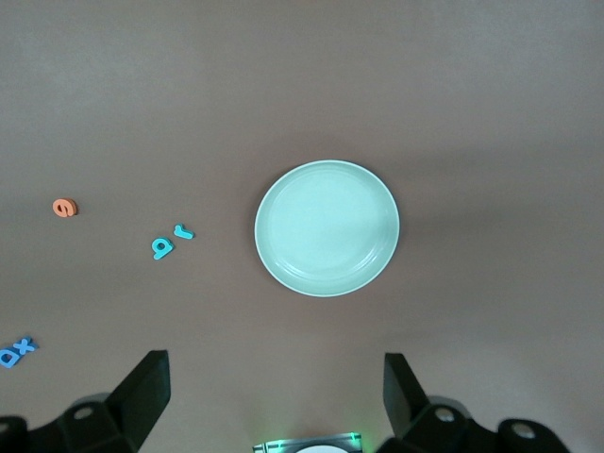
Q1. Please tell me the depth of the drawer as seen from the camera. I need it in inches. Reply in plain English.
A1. I can't see the drawer here.

Q2. How far away does the pale green plate sit from the point where this was shot in inches? Reply in plain English.
A2. From the lens, the pale green plate is about 20.5 inches away.

